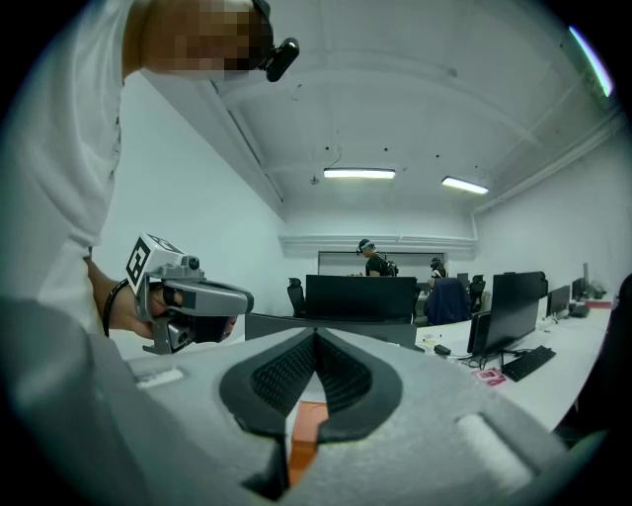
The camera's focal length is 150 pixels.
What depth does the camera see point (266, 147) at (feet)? 8.0
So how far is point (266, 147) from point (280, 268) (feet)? 8.6
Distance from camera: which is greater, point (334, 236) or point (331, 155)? point (334, 236)
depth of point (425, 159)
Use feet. 7.7
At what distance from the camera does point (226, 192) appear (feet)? 5.3
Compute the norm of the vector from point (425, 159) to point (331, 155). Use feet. 6.4
